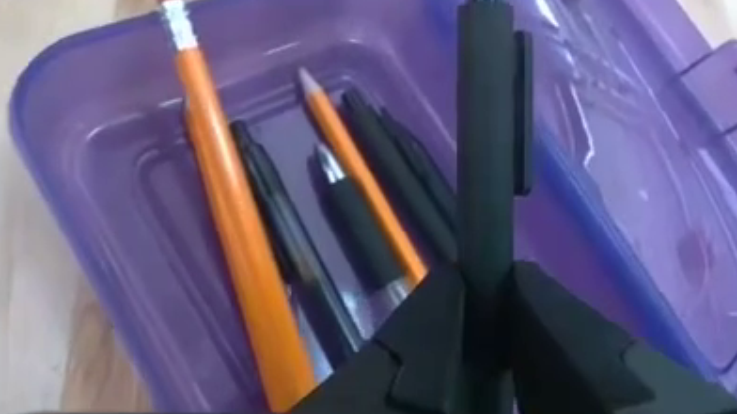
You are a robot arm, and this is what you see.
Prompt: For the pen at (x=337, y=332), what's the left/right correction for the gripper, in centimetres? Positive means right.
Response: -3.7

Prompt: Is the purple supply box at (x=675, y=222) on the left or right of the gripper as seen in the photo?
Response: right

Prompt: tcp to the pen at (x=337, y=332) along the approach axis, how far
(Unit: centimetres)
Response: 6.6

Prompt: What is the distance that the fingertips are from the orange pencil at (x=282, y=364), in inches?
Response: 3.1

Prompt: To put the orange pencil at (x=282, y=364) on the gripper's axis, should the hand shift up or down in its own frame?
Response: down

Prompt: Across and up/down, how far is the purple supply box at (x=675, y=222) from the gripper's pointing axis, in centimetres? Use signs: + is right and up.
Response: 10.2, -5.6

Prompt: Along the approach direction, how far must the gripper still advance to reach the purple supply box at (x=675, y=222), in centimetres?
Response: 15.2

